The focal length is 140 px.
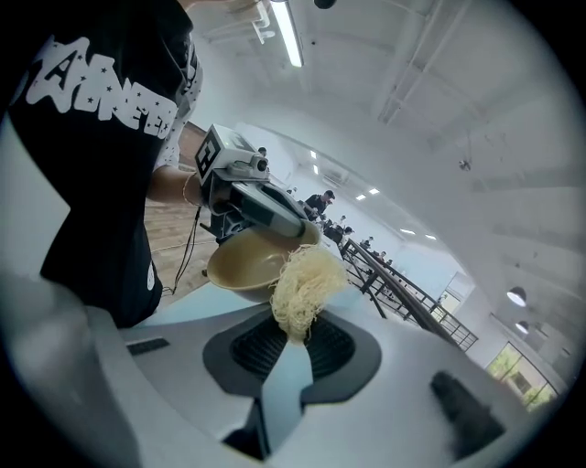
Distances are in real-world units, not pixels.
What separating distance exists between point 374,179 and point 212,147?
3.04 m

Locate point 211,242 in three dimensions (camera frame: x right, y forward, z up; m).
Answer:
(-1.264, 1.834, -0.155)

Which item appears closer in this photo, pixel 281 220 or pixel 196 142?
pixel 281 220

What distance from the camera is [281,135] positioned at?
2751mm

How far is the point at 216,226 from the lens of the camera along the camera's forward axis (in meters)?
0.20

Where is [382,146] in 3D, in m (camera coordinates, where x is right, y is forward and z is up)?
(1.706, 2.260, 1.731)

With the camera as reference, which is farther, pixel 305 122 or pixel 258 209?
pixel 305 122

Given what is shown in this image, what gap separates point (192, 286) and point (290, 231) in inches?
56.78

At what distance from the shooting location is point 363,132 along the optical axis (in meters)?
2.29

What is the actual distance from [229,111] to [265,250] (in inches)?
151.16

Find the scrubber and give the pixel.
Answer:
(304, 287)

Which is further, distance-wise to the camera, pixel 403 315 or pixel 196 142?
pixel 403 315

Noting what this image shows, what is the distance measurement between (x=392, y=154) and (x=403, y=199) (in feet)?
3.19

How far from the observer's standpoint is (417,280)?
4.34 meters

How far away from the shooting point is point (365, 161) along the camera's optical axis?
2441 mm

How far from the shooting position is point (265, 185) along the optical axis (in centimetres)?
20.3

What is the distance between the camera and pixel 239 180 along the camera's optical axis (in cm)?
16.4

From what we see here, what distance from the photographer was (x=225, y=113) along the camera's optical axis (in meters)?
2.32
